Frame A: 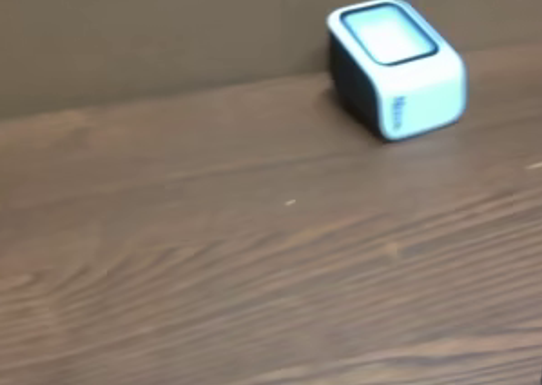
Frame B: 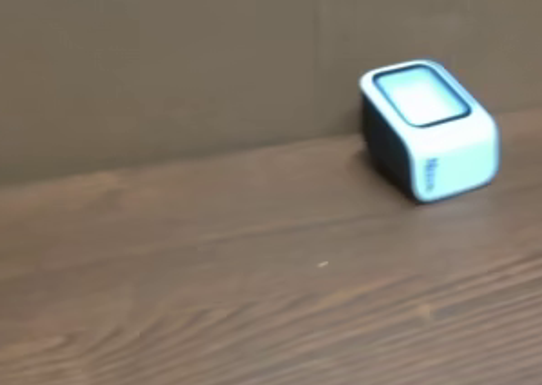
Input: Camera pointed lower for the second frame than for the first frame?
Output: no
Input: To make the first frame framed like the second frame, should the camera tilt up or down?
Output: up
